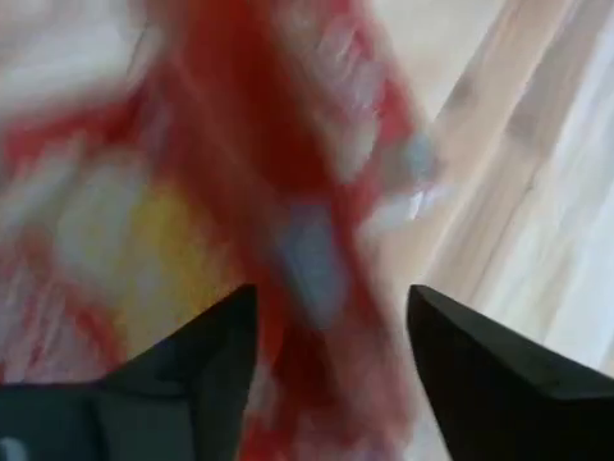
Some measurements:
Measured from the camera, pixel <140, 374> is sixty-one millimetres away.
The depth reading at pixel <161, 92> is two hundred thirty-five millimetres.
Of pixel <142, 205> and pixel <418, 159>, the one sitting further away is pixel <418, 159>.
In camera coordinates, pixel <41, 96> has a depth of two hundred twenty-four millimetres.
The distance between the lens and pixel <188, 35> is two hundred forty-two millimetres.
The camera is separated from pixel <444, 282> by two hundred fifty millimetres.
